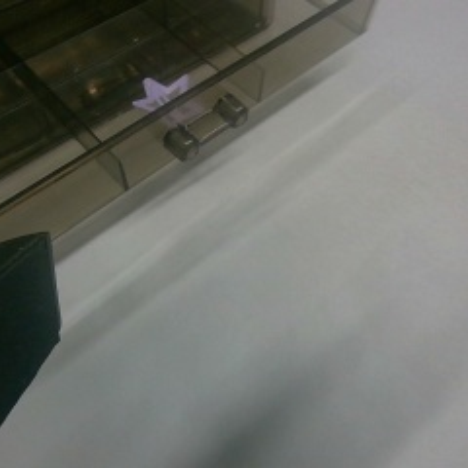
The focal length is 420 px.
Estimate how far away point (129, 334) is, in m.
0.168
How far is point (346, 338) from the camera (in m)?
0.167
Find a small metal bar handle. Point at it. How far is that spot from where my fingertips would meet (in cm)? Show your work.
Where the fingertips would meet: pixel (262, 262), depth ≈ 11.4 cm
Small metal bar handle: pixel (194, 133), depth ≈ 15.8 cm
Ahead = object depth − fingertip depth = 15.8 − 11.4 = 4.4 cm
Right of the fingertips ≈ -2.2 cm
Down from the fingertips ≈ -4.5 cm
Straight-line distance = √(ahead² + right² + down²) = √(4.4² + (-2.2)² + (-4.5)²) = 6.7 cm
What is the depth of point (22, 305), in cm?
7.4
